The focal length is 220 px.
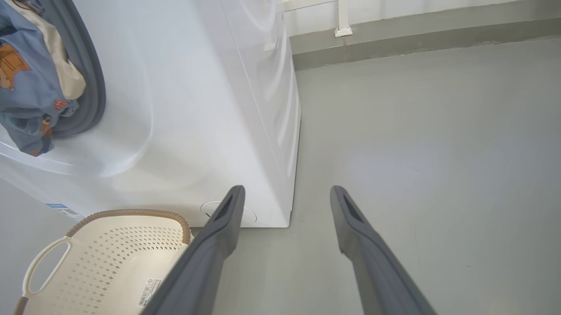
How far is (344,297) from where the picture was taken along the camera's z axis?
13.18 inches

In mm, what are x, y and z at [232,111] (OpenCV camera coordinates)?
(-47, -46, 220)

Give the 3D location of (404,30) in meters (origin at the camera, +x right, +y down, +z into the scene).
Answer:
(0.486, -0.490, 0.817)

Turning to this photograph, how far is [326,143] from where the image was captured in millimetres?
591

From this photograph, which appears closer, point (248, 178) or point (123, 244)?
point (248, 178)

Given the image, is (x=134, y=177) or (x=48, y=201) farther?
(x=48, y=201)

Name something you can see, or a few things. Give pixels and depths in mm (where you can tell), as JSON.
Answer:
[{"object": "wall skirting", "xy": [417, 39], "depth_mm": 794}, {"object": "clothes", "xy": [26, 78]}, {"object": "basket", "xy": [109, 263], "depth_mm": 445}]

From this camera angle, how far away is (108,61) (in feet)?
0.70

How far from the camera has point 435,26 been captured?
2.598ft

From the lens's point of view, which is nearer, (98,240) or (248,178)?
(248,178)

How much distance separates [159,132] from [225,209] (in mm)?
214

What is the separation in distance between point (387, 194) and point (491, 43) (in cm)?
83.0

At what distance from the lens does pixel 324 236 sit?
0.41m

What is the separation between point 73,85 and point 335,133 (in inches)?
21.47

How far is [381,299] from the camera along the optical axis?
54mm

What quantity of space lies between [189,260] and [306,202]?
425mm

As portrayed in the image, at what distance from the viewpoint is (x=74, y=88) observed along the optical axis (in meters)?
0.23

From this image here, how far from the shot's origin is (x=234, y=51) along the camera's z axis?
21.5cm
